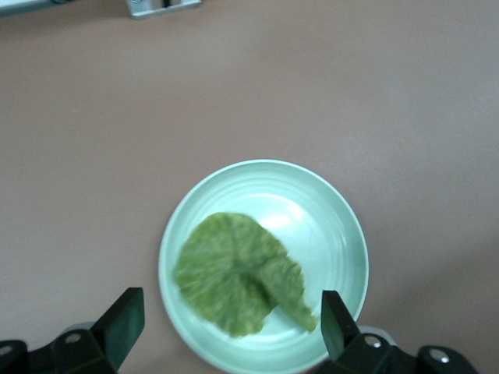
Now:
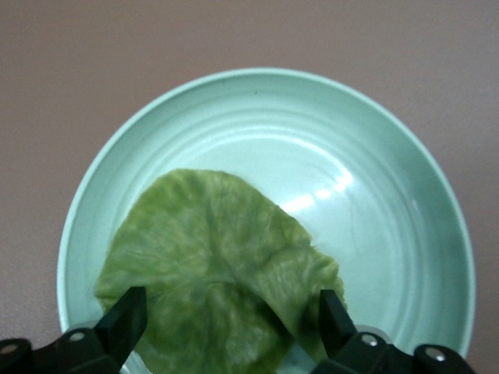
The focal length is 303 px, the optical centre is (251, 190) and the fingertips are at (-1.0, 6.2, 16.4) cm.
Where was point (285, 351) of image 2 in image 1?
[270, 310]
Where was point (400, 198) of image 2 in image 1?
[336, 232]
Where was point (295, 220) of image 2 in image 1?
[279, 242]
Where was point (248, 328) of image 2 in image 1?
[251, 298]
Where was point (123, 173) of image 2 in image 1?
[188, 212]
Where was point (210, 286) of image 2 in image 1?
[232, 275]
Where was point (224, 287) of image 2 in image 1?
[240, 276]
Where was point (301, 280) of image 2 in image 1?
[281, 273]
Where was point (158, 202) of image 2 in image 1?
[206, 229]
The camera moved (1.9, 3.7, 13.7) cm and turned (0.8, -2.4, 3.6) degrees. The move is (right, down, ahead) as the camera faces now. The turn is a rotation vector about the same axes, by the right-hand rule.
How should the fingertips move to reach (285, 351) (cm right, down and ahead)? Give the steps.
Same point in image 1: (270, 310)
Lens distortion: small
Corrected for the turn = (270, 310) rotated by (-0.8, 2.4, -3.6) degrees = (291, 314)
Shift in y = 314 - 351 = -37 px
Pixels from centre = 314 - 190 = 124 px
Depth = (focal length * move down - pixels from centre * move ahead) / shift = (303 * 3.7 - 124 * 13.7) / (-37) = (1121.1 - 1698.8) / (-37) = -577.7 / (-37) = 15.6 cm
Right of the camera = (x - centre x) * depth / focal length = (285 - 251) * 15.6 / 303 = 1.8 cm
Down from the camera = (y - centre y) * depth / focal length = (351 - 190) * 15.6 / 303 = 8.3 cm
From the fingertips = (right, down, depth) - fingertips = (1.8, 8.3, 15.6) - (-1.0, 6.2, 16.4) = (2.8, 2.1, -0.8) cm
If I closed now, would that point be between the fingertips? no
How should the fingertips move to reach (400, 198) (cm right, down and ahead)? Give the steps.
Same point in image 1: (336, 232)
Lens distortion: small
Corrected for the turn = (336, 232) rotated by (-0.8, 2.4, -3.6) degrees = (353, 231)
Shift in x = 353 - 400 = -47 px
Pixels from centre = 353 - 251 = 102 px
Depth = (focal length * move right - pixels from centre * move ahead) / shift = (303 * 1.9 - 102 * 13.7) / (-47) = (575.7 - 1397.4) / (-47) = -821.7 / (-47) = 17.5 cm
Right of the camera = (x - centre x) * depth / focal length = (400 - 251) * 17.5 / 303 = 8.6 cm
Down from the camera = (y - centre y) * depth / focal length = (198 - 190) * 17.5 / 303 = 0.5 cm
From the fingertips = (right, down, depth) - fingertips = (8.6, 0.5, 17.5) - (-1.0, 6.2, 16.4) = (9.6, -5.7, 1.1) cm
If I closed now, would that point be between the fingertips? no
